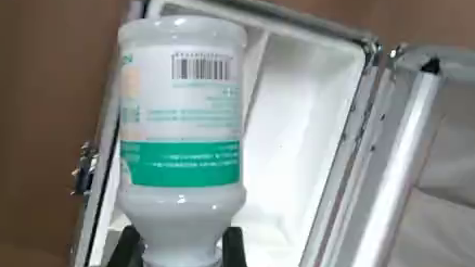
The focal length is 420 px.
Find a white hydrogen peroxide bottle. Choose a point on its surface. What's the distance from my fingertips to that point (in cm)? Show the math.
Where the fingertips would meet: at (184, 247), depth ≈ 15.6 cm
White hydrogen peroxide bottle: at (181, 192), depth ≈ 13.0 cm
Ahead = object depth − fingertip depth = 13.0 − 15.6 = -2.6 cm
Right of the fingertips ≈ 0.0 cm
Down from the fingertips ≈ -2.6 cm
Total distance = √(ahead² + right² + down²) = √((-2.6)² + 0.0² + (-2.6)²) = 3.7 cm
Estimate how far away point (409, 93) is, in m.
0.274
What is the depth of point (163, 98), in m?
0.132
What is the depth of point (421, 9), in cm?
40.4
